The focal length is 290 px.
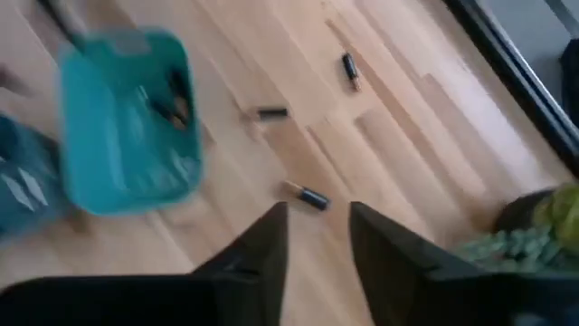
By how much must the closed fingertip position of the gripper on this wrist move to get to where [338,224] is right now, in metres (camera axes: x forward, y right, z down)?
(0.202, 0.036, 0.044)

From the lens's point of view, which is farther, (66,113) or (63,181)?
(63,181)

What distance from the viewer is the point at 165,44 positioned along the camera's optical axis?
26.3 centimetres

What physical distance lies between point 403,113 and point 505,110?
128mm

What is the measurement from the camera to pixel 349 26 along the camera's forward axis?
0.336 meters

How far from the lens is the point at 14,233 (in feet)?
0.895

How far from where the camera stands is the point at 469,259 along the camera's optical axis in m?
0.303

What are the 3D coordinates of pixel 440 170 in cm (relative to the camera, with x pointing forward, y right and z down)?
(33.0, 16.4, 0.7)

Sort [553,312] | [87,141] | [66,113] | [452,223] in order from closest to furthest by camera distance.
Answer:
[553,312] < [66,113] < [87,141] < [452,223]

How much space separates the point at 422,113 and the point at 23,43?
428mm

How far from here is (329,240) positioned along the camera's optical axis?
0.308 m

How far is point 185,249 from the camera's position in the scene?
0.291 m

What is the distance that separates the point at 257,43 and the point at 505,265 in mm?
339

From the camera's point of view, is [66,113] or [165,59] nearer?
[66,113]

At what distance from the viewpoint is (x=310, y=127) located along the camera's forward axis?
31.9 cm

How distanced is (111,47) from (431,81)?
333 mm

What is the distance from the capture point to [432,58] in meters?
0.343

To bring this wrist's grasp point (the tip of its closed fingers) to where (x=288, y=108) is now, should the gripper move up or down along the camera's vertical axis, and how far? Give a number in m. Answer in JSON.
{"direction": "up", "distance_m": 0.080}

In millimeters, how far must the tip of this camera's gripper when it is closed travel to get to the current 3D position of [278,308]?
38

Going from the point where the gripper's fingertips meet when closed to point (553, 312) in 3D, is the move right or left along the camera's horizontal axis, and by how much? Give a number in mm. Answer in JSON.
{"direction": "right", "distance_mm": 20}

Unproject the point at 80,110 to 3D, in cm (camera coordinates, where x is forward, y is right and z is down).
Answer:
(25.5, -18.8, -4.8)

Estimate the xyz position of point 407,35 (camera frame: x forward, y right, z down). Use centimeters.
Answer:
(34.3, 13.3, -15.2)

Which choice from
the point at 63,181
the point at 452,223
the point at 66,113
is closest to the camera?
the point at 66,113

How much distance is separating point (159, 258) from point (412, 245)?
0.280 m

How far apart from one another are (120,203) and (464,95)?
1.272ft

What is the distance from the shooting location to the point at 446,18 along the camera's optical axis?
1.151ft

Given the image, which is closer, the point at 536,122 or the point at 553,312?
the point at 553,312
